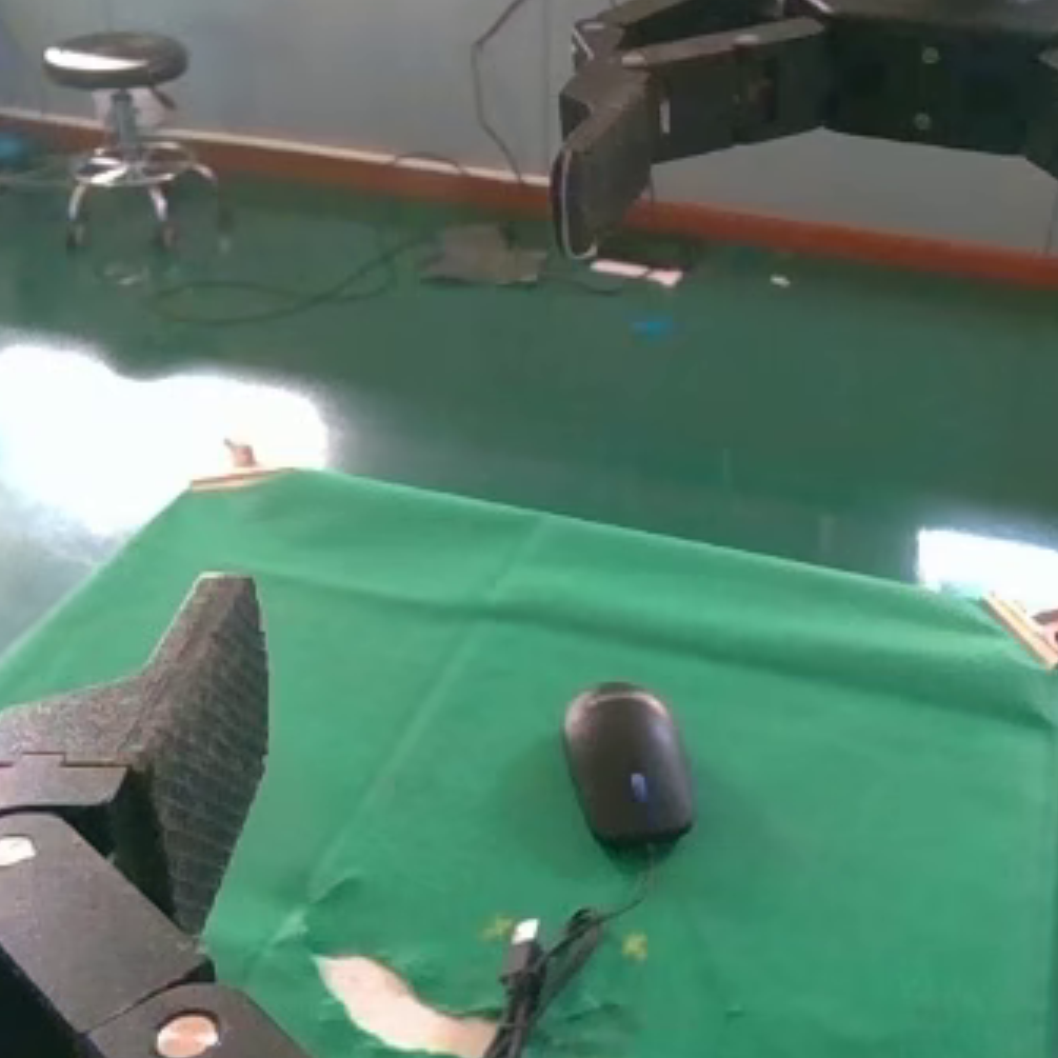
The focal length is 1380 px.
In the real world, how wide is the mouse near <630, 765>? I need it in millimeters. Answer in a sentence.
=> The span of the mouse near <630, 765> from edge to edge is 58 mm.
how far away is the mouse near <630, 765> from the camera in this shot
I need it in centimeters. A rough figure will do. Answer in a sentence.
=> The depth of the mouse near <630, 765> is 67 cm.
